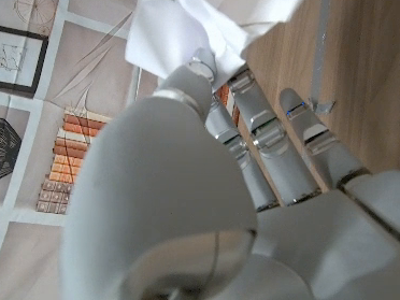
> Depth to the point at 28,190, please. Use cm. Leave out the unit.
46.9
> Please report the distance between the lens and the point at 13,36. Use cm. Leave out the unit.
48.0
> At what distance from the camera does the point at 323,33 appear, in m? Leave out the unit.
0.270
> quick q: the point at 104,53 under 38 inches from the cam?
Yep
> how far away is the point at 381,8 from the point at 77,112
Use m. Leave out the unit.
0.495
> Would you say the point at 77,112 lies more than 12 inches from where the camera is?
Yep
